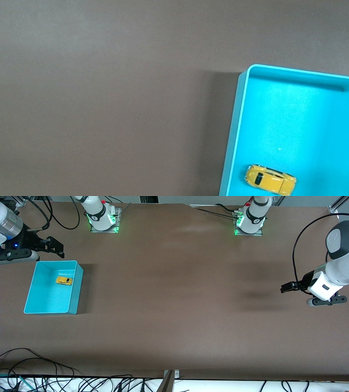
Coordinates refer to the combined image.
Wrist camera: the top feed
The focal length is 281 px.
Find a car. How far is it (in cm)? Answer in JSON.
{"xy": [269, 181], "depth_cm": 58.2}
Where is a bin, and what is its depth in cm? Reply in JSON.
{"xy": [230, 165], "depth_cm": 50.2}
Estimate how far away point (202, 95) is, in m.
0.584
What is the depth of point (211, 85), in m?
0.580
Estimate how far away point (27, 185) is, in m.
0.621
